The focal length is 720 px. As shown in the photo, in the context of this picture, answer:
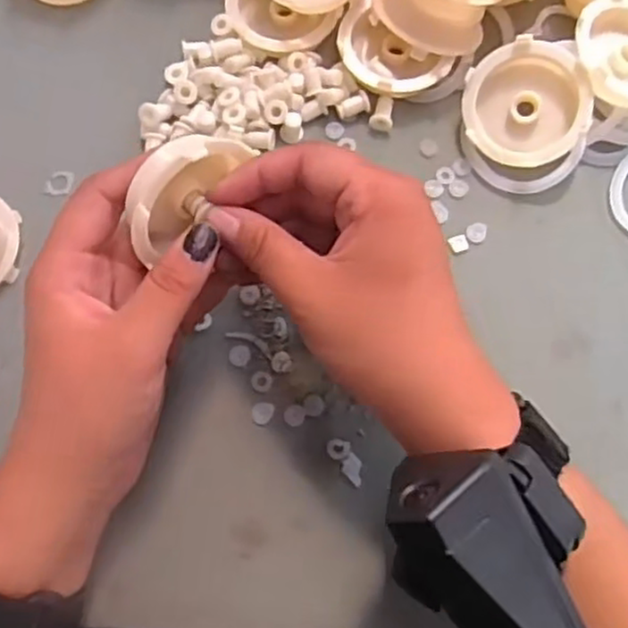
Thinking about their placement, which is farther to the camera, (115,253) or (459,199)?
(459,199)

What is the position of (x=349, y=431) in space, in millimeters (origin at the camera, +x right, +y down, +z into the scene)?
(15, 50, 313)

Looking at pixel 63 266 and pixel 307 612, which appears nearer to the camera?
pixel 63 266

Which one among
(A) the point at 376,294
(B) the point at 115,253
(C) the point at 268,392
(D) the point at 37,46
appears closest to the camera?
(A) the point at 376,294

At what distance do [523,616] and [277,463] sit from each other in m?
0.132

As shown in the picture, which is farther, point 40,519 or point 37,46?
point 37,46

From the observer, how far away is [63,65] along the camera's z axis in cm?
37.4

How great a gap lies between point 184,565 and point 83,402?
9.2 cm

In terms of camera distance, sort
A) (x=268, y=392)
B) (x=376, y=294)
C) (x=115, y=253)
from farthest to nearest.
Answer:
(x=268, y=392)
(x=115, y=253)
(x=376, y=294)

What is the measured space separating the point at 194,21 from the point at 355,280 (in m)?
0.218

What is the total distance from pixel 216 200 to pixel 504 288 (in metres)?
0.143

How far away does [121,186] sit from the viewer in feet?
0.871

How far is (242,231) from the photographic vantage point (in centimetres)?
26.6

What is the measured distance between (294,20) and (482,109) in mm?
109

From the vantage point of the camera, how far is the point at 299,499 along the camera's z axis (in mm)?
308

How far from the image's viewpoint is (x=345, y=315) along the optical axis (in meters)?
0.242

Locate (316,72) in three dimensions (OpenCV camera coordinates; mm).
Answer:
(1, -120, 351)

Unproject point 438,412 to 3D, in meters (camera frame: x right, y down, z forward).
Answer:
(0.040, 0.032, 0.234)

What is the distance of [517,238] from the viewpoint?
1.109 feet

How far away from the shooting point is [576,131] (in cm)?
32.8

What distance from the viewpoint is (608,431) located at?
315 millimetres

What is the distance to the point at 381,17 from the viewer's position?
34.7 centimetres

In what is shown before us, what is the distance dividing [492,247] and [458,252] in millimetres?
16
